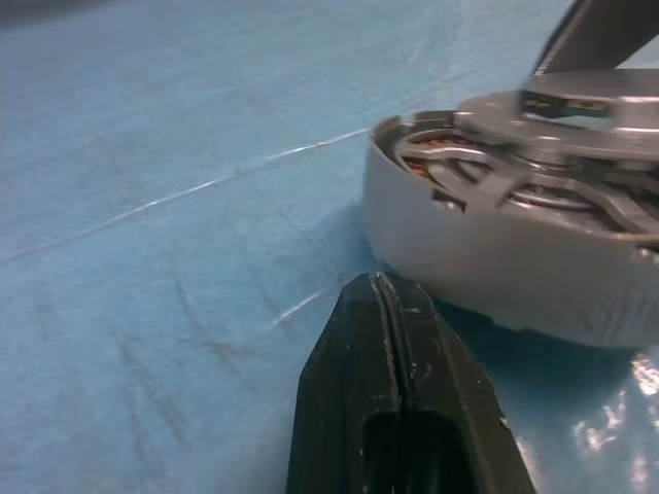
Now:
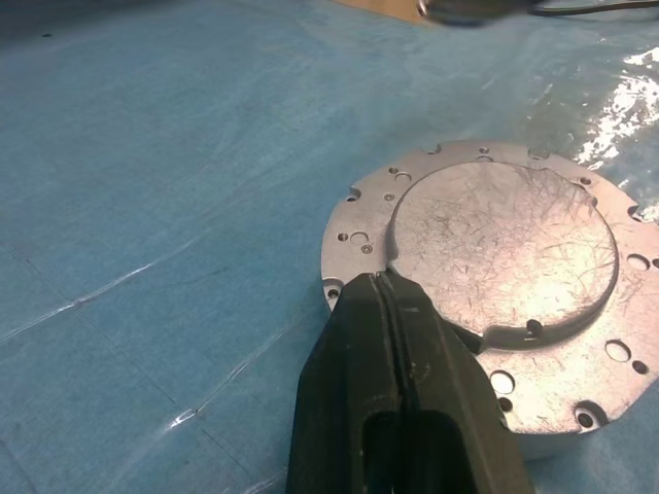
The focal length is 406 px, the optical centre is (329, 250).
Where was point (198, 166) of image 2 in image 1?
[398, 70]
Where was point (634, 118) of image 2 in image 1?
out of view
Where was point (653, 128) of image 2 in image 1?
out of view
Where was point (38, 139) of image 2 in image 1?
[264, 44]
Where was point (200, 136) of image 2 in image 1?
[396, 50]
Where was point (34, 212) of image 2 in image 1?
[271, 89]
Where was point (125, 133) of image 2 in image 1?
[332, 44]
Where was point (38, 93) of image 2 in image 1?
[258, 15]
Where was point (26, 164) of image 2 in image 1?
[258, 59]
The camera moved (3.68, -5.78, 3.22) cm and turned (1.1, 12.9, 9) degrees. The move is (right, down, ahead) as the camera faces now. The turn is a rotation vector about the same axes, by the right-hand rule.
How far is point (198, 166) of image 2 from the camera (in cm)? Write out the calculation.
In image 1: (398, 70)
Lens distortion: small
Without the rotation = (398, 70) rotated by (-1.1, -12.9, -9) degrees = (278, 79)
Shift in y = 79 - 166 = -87 px
Pixels from centre = 79 - 250 = -171 px
Depth = (focal length * move down - pixels from centre * move ahead) / shift = (406 * (-5.78) - (-171) * 3.22) / (-87) = (-2346.68 - (-550.62)) / (-87) = -1796.06 / (-87) = 20.6 cm
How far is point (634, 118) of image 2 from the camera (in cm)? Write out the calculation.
In image 1: out of view, so can't triangulate
Estimated depth ≈ 25.2 cm
